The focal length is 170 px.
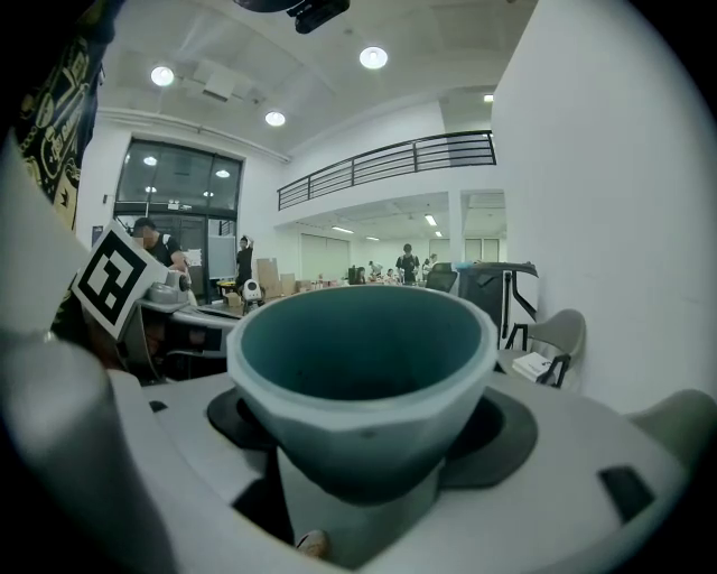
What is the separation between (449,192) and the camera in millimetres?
2583

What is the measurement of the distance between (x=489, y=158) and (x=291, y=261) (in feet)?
21.353

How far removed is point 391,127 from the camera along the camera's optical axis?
3125mm

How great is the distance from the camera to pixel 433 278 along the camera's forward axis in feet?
8.189

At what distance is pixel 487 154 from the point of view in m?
2.215

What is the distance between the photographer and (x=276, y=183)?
5.136 m

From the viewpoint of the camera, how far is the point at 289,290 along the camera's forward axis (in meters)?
5.985

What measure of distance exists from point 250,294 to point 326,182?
3.423m

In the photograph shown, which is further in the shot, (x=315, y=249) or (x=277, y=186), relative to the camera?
(x=315, y=249)

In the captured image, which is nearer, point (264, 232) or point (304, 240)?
point (264, 232)

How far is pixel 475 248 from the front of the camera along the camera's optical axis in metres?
5.958

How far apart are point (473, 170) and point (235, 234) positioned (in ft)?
20.789

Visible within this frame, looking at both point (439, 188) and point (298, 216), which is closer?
point (439, 188)

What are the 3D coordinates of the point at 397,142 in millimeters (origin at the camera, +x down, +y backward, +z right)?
(-3127, -3108, 732)

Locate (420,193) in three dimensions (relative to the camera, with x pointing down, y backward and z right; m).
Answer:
(-1.671, -2.852, 1.048)

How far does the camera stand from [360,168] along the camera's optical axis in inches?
142.11

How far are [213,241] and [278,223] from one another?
2.172 m

